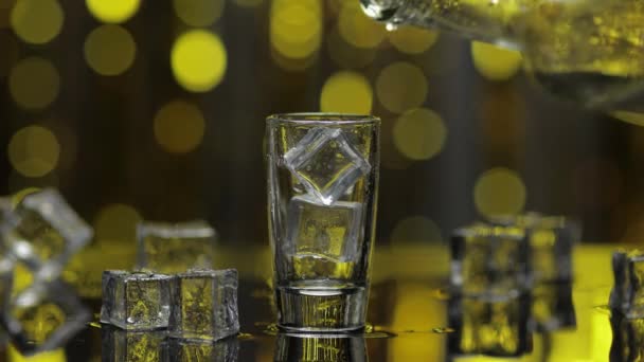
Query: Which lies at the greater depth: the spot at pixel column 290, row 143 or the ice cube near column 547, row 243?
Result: The ice cube near column 547, row 243
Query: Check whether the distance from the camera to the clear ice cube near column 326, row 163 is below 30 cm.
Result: No
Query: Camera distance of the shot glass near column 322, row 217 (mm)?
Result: 616 mm
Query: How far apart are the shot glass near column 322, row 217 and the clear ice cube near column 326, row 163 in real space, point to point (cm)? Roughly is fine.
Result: 2 cm
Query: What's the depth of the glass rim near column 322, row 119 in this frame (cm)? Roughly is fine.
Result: 64 cm
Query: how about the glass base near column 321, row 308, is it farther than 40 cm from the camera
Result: Yes
